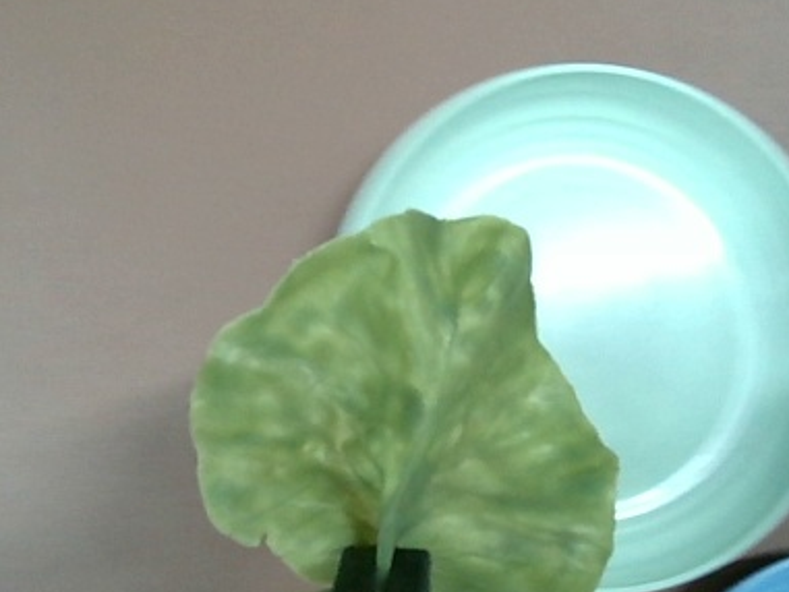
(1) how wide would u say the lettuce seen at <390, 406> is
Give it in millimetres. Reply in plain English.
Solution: The lettuce seen at <390, 406> measures 81 millimetres across.
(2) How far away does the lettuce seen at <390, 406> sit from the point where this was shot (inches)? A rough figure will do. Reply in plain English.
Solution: The z-distance from the camera to the lettuce seen at <390, 406> is 6 inches.
